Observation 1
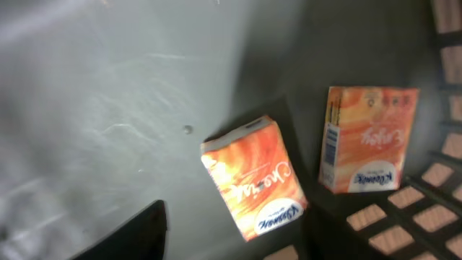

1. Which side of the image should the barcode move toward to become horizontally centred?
left
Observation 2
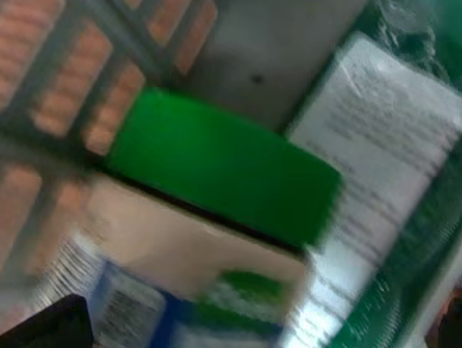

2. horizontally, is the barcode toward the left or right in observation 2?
left
